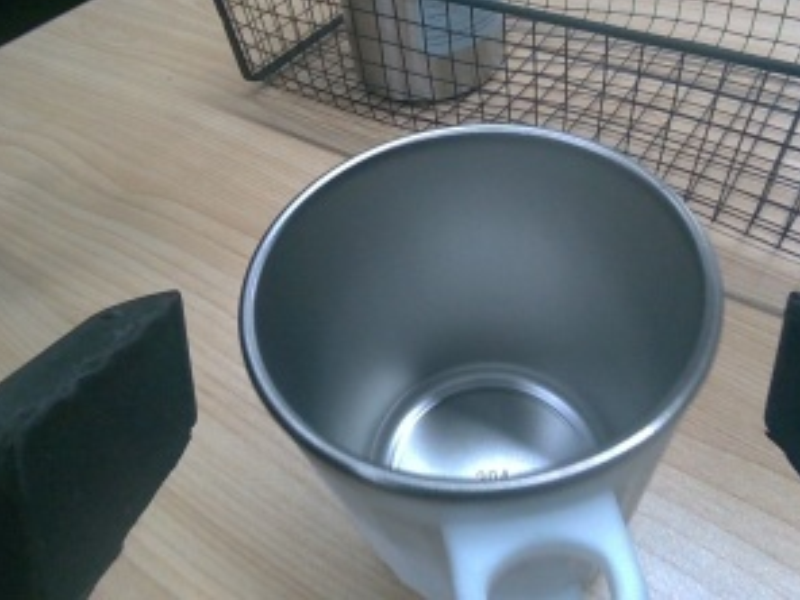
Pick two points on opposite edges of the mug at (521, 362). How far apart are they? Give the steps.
True size ≈ 7.0 cm
Opposite edges: (247, 362), (709, 362)
Apparent size = 709 − 247 = 462 px
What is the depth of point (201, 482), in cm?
19.7
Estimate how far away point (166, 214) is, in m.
0.292
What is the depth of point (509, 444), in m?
0.156
